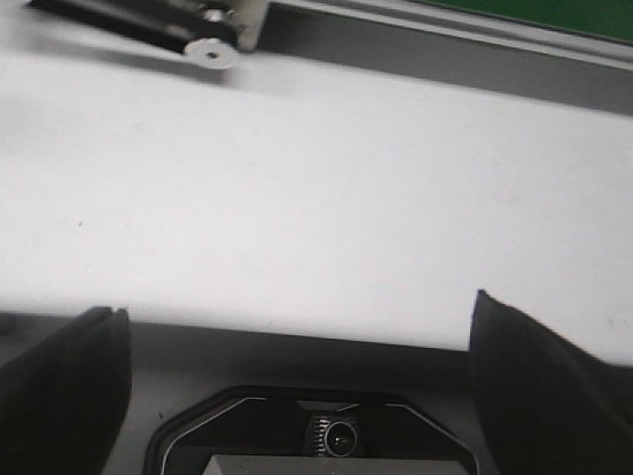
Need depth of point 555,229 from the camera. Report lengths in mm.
~361 mm
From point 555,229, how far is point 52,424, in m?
~0.336 m
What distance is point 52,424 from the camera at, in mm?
~82 mm
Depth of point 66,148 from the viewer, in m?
~0.296 m
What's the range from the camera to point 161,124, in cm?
~31.2 cm
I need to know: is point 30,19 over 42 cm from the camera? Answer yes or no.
No
